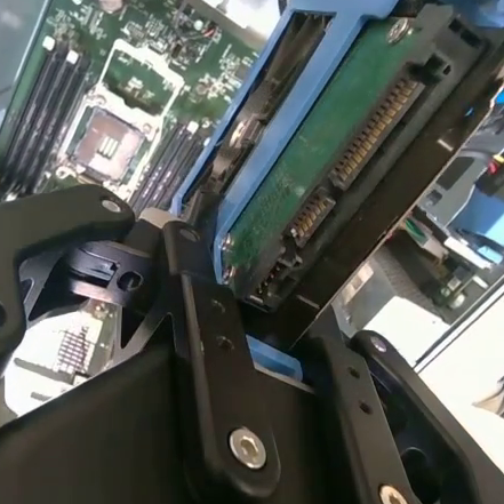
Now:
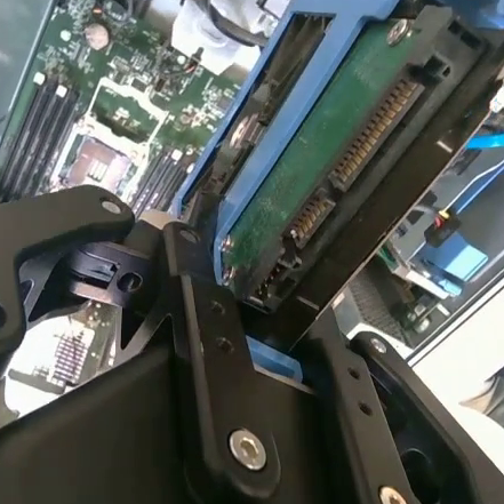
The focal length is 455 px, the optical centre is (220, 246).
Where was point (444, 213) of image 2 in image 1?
[499, 157]
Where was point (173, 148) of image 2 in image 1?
[188, 120]
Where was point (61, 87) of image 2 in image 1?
[72, 52]
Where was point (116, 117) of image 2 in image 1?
[128, 88]
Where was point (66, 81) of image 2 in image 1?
[77, 48]
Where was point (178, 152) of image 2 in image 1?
[194, 125]
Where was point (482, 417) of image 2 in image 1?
[495, 418]
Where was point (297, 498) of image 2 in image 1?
on the gripper
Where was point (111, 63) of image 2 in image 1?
[124, 29]
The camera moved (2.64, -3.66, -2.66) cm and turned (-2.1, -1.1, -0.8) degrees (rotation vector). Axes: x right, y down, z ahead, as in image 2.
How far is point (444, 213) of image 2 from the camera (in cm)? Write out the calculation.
In image 1: (499, 157)
Lens distortion: small
Corrected for the turn = (499, 157) rotated by (2.1, 1.1, 0.8) degrees = (515, 142)
Shift in x = 515 - 444 = 71 px
Pixels from centre = 515 - 220 = 295 px
Depth = (focal length × move right - pixels from centre × move ahead) / shift = (455 × 2.64 - 295 × (-2.66)) / 71 = (1201.2 - (-784.7)) / 71 = 1985.9 / 71 = 28.0 cm
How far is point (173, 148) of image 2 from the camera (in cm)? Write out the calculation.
In image 1: (188, 120)
Lens distortion: small
Corrected for the turn = (188, 120) rotated by (2.1, 1.1, 0.8) degrees = (198, 102)
Shift in y = 102 - 148 = -46 px
Pixels from centre = 102 - 246 = -144 px
Depth = (focal length × move down - pixels from centre × move ahead) / shift = (455 × (-3.66) - (-144) × (-2.66)) / (-46) = (-1665.3 - 383.04) / (-46) = -2048.34 / (-46) = 44.5 cm
